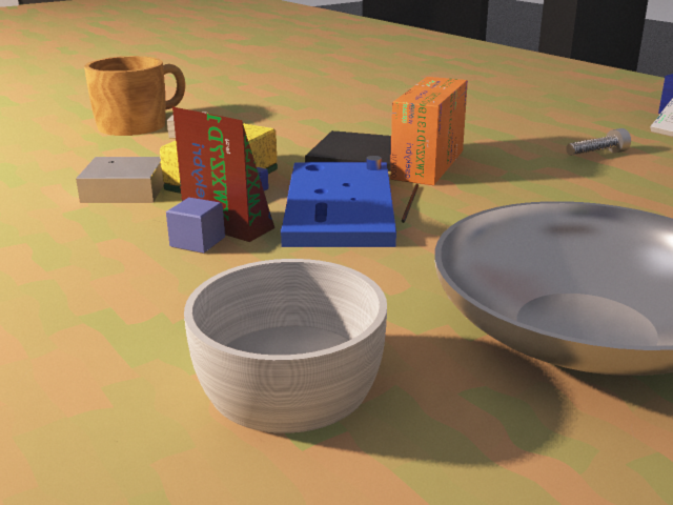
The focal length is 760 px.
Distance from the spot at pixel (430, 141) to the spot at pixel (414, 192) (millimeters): 46
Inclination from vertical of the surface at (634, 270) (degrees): 58
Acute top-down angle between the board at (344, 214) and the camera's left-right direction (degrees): 89
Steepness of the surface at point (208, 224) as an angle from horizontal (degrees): 90
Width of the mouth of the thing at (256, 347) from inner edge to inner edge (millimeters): 94
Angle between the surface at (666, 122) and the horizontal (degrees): 31
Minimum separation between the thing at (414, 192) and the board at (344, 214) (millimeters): 6
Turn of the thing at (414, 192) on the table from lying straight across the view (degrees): 77
